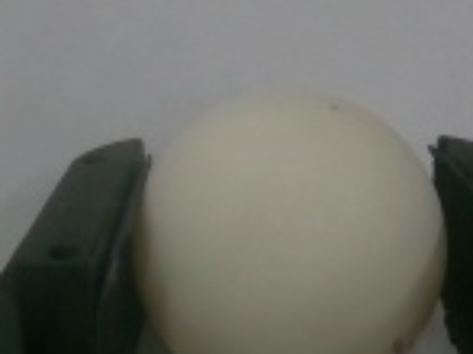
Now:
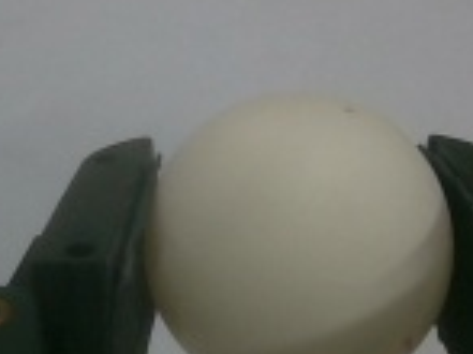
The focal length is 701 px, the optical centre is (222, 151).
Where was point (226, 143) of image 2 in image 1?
moved
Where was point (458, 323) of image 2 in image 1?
on the gripper
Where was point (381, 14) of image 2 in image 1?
out of view
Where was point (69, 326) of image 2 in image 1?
on the gripper
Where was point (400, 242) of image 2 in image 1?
moved
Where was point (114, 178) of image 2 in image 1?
on the gripper
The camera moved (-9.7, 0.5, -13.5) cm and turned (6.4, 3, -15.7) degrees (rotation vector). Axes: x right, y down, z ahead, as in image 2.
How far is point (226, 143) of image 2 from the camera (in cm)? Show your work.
Same point in image 1: it moved, so can't triangulate
Depth by eye ≈ 7.7 cm
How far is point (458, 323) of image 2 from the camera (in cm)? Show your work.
Same point in image 1: it moves with the camera, so can't triangulate
Depth by eye ≈ 7.6 cm
